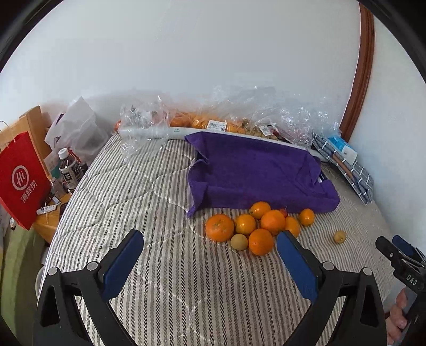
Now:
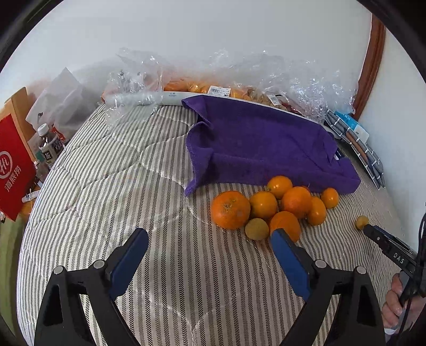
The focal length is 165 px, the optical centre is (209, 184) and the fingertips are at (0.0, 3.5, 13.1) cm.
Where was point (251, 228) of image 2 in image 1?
[235, 241]
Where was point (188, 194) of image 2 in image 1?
[189, 216]
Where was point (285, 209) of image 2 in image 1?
[262, 227]
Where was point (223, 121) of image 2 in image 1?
[219, 155]
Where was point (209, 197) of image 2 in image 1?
[205, 218]
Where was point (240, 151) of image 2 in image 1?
[232, 180]
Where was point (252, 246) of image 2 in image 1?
[235, 254]
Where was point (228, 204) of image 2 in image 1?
[217, 224]
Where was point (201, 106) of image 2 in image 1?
[199, 143]
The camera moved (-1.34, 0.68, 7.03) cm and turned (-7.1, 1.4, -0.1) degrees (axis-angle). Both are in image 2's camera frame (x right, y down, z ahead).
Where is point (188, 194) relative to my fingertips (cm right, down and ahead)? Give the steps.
Same point in image 1: (189, 216)
Lens distortion: small
Corrected for the turn = (189, 216) rotated by (7.1, -1.4, 0.1) degrees = (185, 195)
Shift in x = 185 - 188 = -3 px, too small to triangulate
Depth ≈ 18.5 cm
Right of the camera = (x - centre x) * depth / focal length = (188 - 209) * 18.5 / 165 = -2.4 cm
Down from the camera = (y - centre y) * depth / focal length = (194 - 184) * 18.5 / 165 = 1.1 cm
From the fingertips = (right, down, depth) - fingertips = (-2.4, 1.1, 18.5) - (0.0, 3.5, 13.1) = (-2.4, -2.4, 5.4) cm
Between the fingers? no
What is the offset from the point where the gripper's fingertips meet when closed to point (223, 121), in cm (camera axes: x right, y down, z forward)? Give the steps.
Same point in image 1: (219, 155)
Lens distortion: too large to triangulate
Depth ≈ 31.5 cm
Right of the camera ≈ 2.8 cm
Down from the camera ≈ -12.8 cm
From the fingertips = (right, down, depth) - fingertips = (2.8, -12.8, 31.5) - (0.0, 3.5, 13.1) = (2.8, -16.3, 18.4) cm
Between the fingers? no
